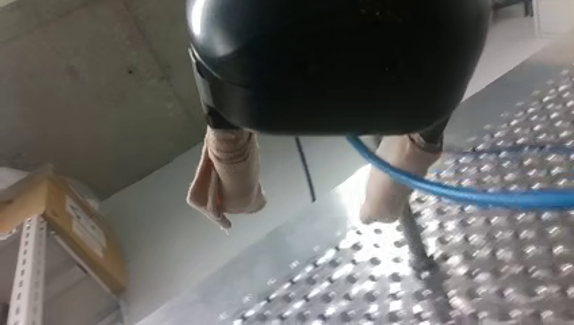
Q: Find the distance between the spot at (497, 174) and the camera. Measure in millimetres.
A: The depth is 291mm.
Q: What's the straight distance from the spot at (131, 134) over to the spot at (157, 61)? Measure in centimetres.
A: ~42.2cm
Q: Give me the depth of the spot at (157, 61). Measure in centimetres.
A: Roughly 220.8cm from the viewpoint.
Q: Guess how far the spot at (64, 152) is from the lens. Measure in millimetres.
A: 2127mm, roughly.
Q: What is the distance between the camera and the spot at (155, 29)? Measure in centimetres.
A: Somewhere near 214.4cm.
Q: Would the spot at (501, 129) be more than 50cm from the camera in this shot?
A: nope
